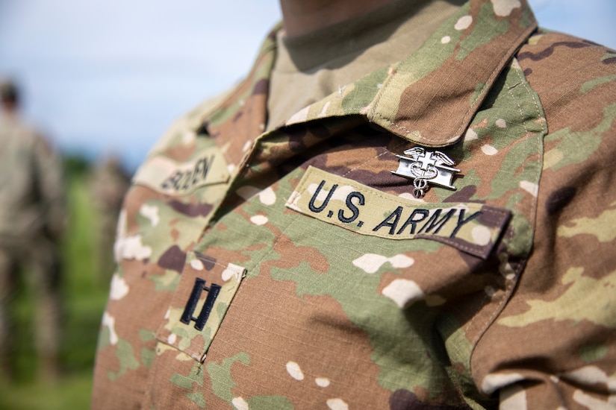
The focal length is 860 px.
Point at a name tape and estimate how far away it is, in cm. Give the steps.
Position in the image: (183, 172)
Edges: (134, 179), (226, 167)
Apparent size = sqrt((226 - 134)**2 + (179 - 167)**2) = 93 px
True size ~ 6.5 cm
Depth = focal length * true size / apparent size = 860 * 6.5 / 93 = 60.1 cm
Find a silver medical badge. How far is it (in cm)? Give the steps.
Position in the image: (425, 169)
Edges: (398, 164), (459, 171)
Apparent size = sqrt((459 - 398)**2 + (171 - 164)**2) = 61 px
True size ~ 3.4 cm
Depth = focal length * true size / apparent size = 860 * 3.4 / 61 = 47.9 cm
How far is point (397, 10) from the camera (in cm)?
53.0
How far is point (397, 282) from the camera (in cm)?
44.6
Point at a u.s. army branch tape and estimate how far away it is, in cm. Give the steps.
Position in the image: (396, 213)
Edges: (293, 193), (499, 233)
Apparent size = sqrt((499 - 293)**2 + (233 - 193)**2) = 210 px
True size ~ 11.6 cm
Depth = focal length * true size / apparent size = 860 * 11.6 / 210 = 47.5 cm
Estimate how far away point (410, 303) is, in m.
0.442
